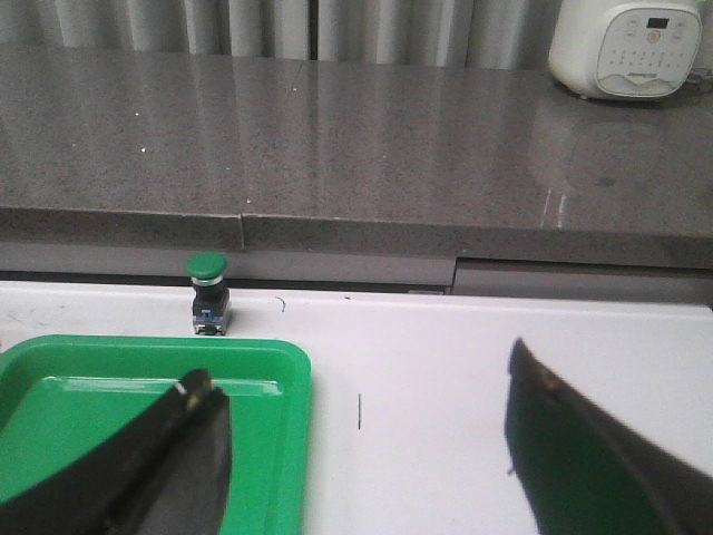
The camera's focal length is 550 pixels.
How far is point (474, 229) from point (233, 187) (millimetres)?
I get 261 mm.
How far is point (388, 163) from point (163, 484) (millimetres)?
I get 610 mm.
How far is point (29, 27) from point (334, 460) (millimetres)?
I get 1015 mm.
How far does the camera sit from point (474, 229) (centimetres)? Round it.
Roughly 56 cm from the viewpoint.
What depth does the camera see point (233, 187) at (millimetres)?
It's about 598 mm away.
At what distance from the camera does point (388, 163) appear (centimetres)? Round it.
Somewhere near 67 cm.
